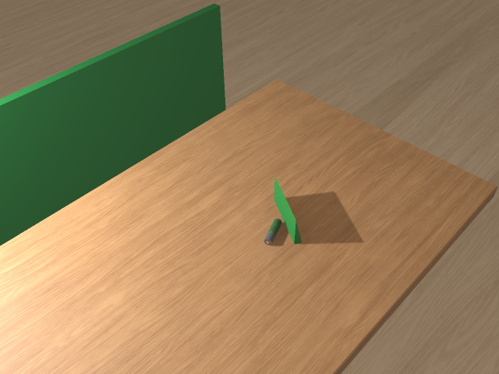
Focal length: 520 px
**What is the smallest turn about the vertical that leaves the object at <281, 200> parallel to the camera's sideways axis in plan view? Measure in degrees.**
74 deg

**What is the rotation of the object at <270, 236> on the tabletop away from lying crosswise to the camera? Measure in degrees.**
68 deg

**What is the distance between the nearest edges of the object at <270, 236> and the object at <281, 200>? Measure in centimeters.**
0.6 cm

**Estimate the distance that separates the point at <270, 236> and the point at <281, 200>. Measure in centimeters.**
6.9 cm

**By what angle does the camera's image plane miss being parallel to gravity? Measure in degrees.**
44 deg

